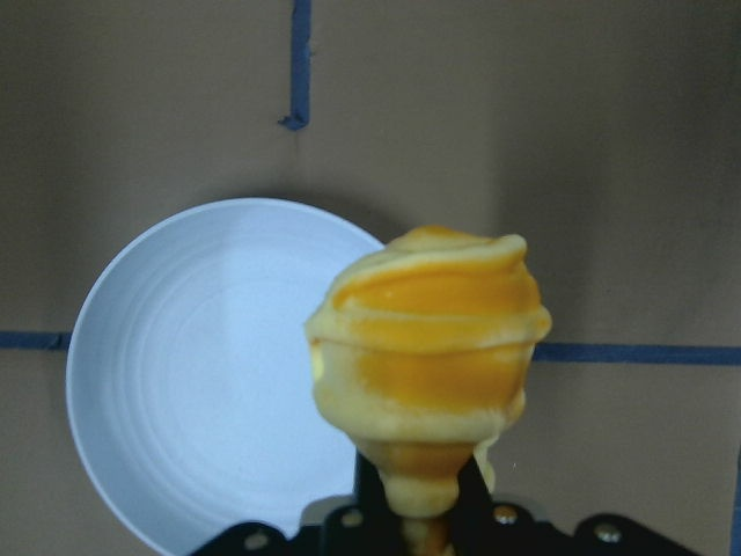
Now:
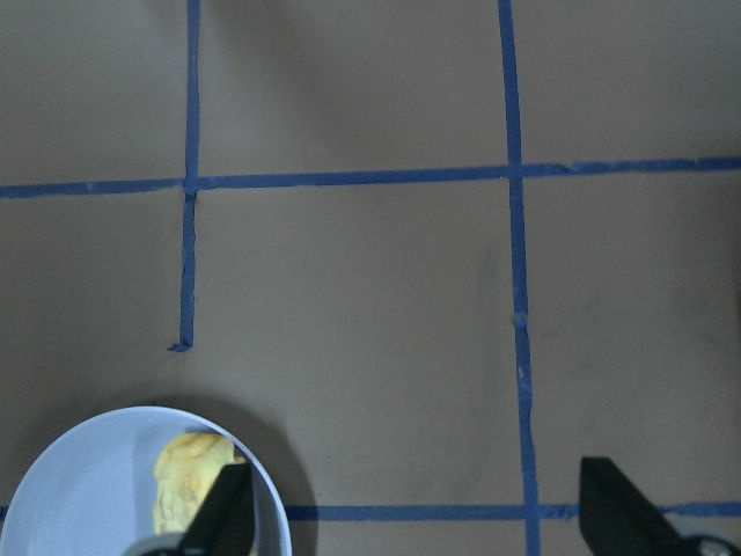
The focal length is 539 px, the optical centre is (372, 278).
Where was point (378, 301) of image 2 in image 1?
[580, 63]
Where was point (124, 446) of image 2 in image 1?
[221, 254]
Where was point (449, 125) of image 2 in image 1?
out of view
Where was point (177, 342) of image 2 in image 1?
[289, 115]
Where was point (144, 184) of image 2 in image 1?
out of view
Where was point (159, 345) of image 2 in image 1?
[262, 119]
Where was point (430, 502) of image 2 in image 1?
[628, 339]
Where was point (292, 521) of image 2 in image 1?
hidden
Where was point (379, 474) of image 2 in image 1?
[562, 302]
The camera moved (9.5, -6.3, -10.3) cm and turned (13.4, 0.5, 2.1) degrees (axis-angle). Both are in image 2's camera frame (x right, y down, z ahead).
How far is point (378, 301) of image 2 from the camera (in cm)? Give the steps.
Same point in image 1: (580, 63)
Lens distortion: small
Without the rotation = (580, 63) rotated by (-13.4, -0.5, -2.1) degrees = (557, 193)
Shift in x = 557 - 378 = 179 px
Pixels from centre = 557 - 372 = 185 px
Depth = (focal length * move right - pixels from centre * move ahead) / shift = (539 * 9.5 - 185 * (-10.3)) / 179 = (5120.5 - (-1905.5)) / 179 = 7026 / 179 = 39.3 cm
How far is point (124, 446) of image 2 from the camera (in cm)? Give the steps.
Same point in image 1: (221, 254)
Lens distortion: small
Without the rotation = (221, 254) rotated by (-13.4, -0.5, -2.1) degrees = (215, 387)
Shift in x = 215 - 124 = 91 px
Pixels from centre = 215 - 372 = -157 px
Depth = (focal length * move right - pixels from centre * move ahead) / shift = (539 * 9.5 - (-157) * (-10.3)) / 91 = (5120.5 - 1617.1) / 91 = 3503.4 / 91 = 38.5 cm
